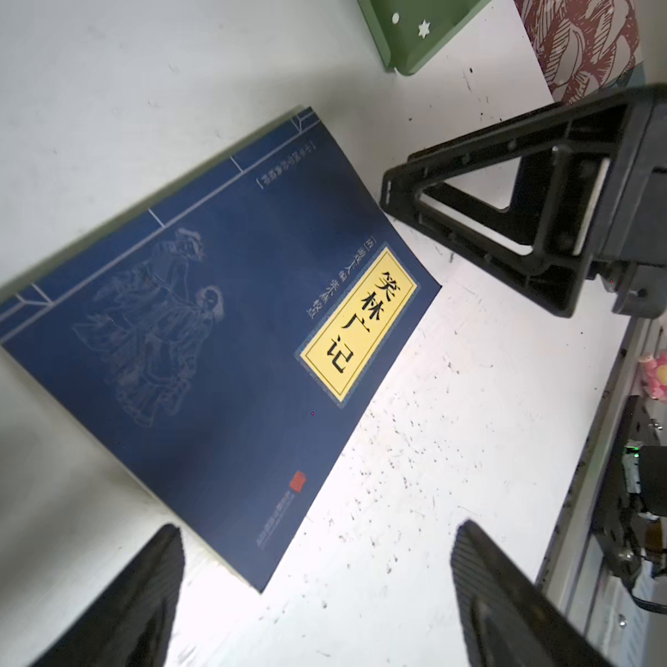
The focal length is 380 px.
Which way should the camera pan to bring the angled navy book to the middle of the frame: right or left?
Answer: left
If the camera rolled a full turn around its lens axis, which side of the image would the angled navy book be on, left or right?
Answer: left
